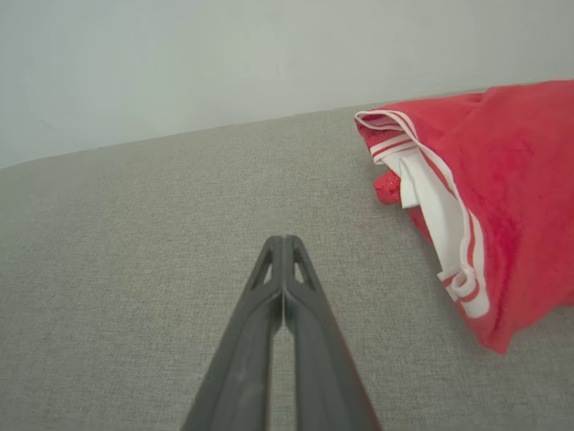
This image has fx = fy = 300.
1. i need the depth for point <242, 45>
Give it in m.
Roughly 0.51 m from the viewpoint.
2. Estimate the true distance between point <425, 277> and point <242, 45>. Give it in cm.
About 49 cm, straight-line.
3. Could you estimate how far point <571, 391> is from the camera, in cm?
14 cm, roughly.
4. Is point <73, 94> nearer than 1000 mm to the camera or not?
yes
